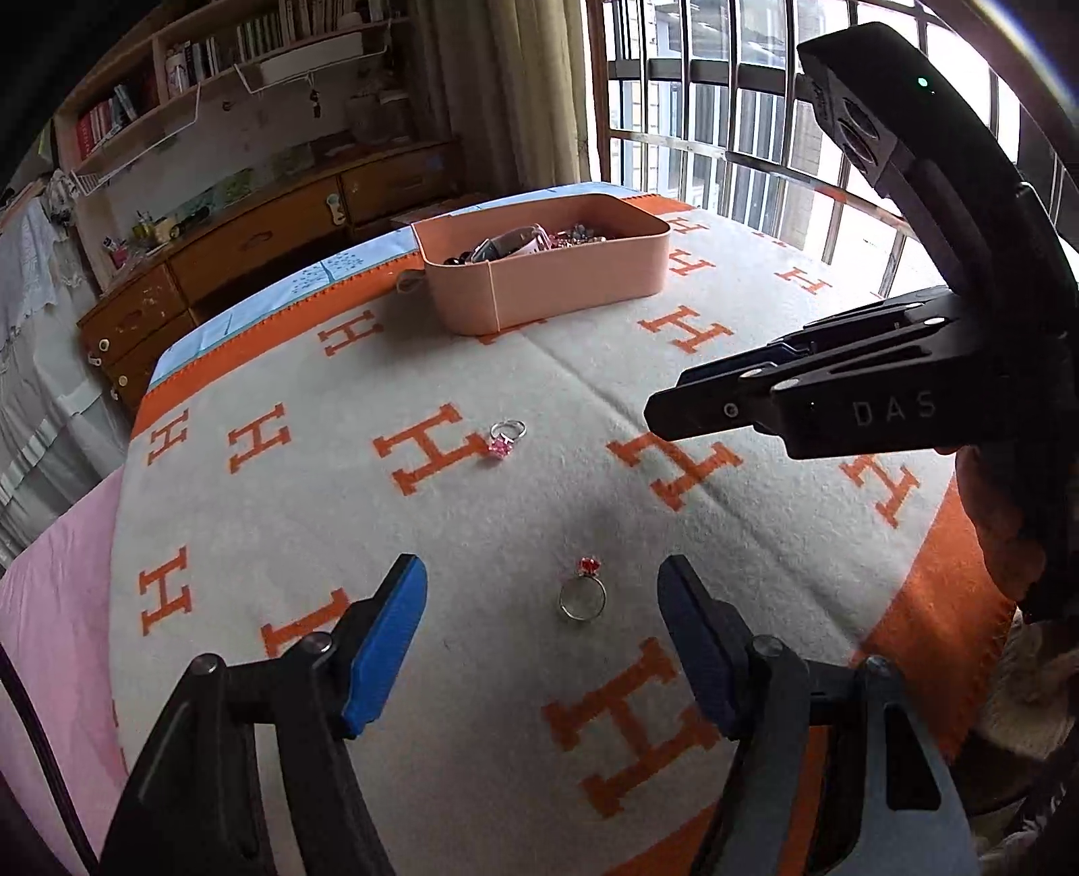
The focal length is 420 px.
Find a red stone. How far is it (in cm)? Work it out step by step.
Location: (584, 593)
Endpoints: (559, 595), (604, 586)
Apparent span = sqrt((604 - 559)**2 + (595 - 586)**2) = 46 px
Actual span ~ 1.6 cm
Distance = focal length * actual span / apparent span = 420 * 1.6 / 46 = 14.6 cm
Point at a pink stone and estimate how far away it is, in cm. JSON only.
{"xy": [506, 435], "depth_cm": 19.2}
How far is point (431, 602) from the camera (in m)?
0.141
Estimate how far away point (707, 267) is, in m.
0.300
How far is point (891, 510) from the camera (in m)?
0.143
